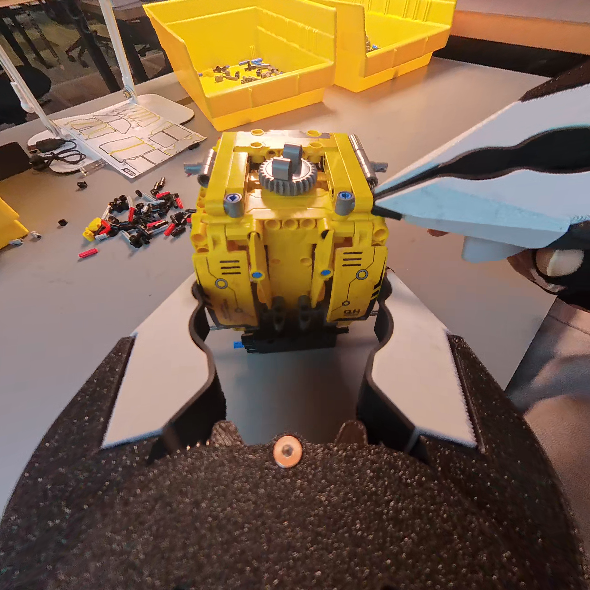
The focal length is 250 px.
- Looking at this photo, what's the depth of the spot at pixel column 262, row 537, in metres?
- 0.041 metres
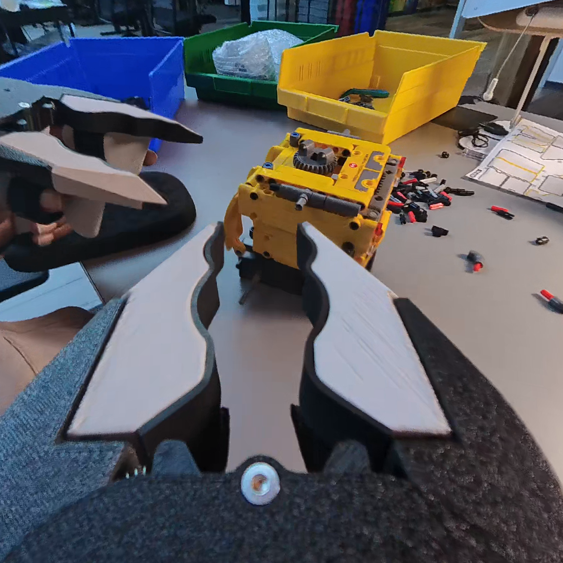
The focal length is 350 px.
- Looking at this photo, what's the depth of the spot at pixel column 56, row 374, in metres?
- 0.072 metres
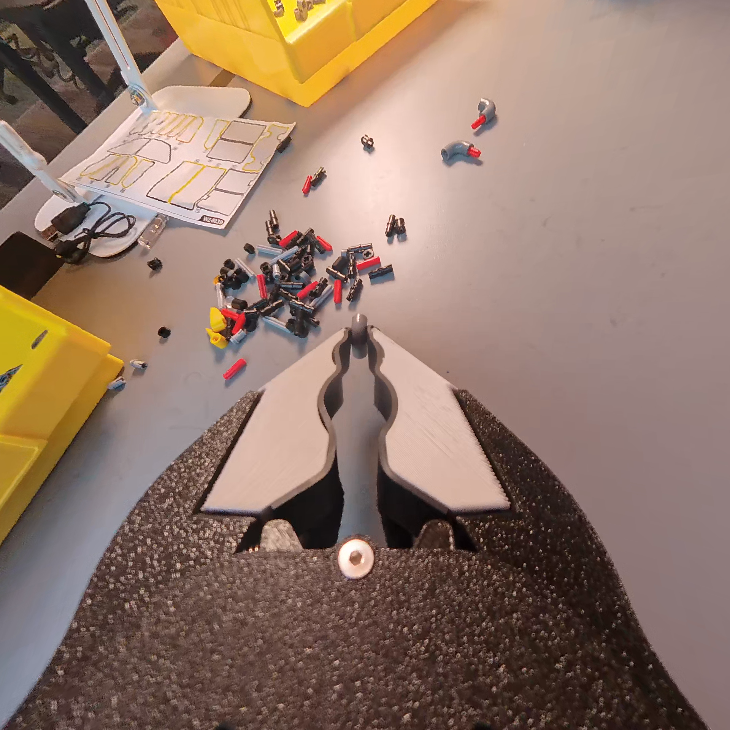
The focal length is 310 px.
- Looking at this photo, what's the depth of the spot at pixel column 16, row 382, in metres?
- 0.160 metres
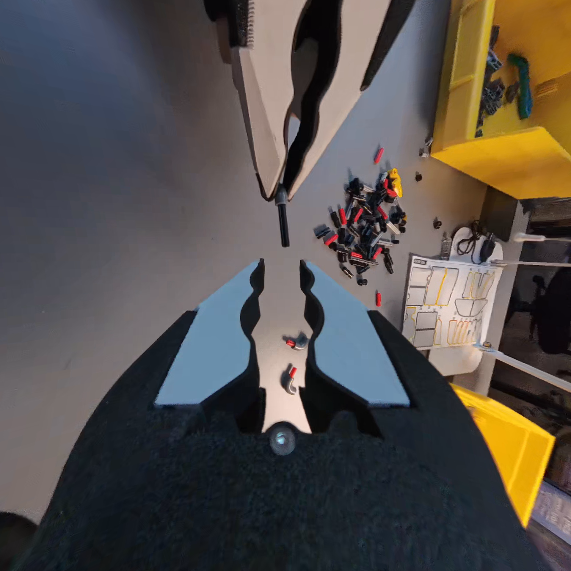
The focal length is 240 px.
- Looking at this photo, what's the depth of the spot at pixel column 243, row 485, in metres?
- 0.045 metres
